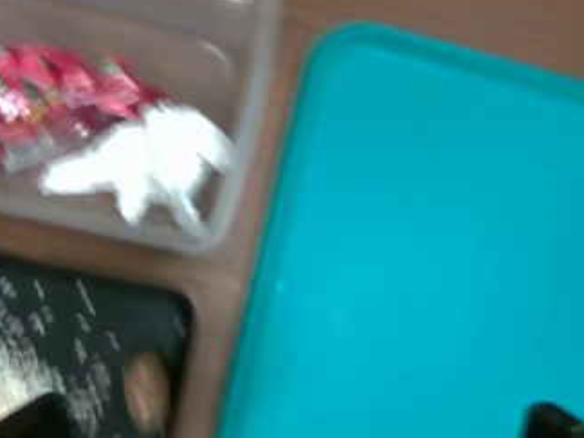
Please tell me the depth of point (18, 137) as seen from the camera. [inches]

15.0

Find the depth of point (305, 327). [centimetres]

43.2

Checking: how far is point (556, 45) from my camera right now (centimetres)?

49.1

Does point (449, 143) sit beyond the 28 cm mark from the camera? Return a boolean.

true

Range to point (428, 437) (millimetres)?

430

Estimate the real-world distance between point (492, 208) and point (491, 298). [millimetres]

71

